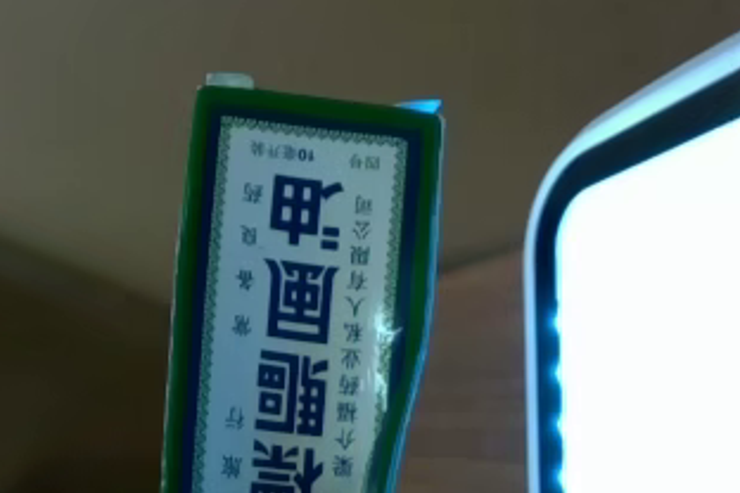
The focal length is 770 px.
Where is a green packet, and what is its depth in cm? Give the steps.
Pixel: (311, 197)
Edge pixels: (167, 415), (401, 436)
Size in the image = √((401 - 167)² + (436 - 415)²) = 235 px
Actual size ≈ 2.4 cm
Depth = focal length · actual size / size in the image = 770 · 2.4 / 235 = 7.9 cm
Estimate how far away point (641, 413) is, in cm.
12.2
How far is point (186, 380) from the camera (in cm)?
7.9
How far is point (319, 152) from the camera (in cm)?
8.0
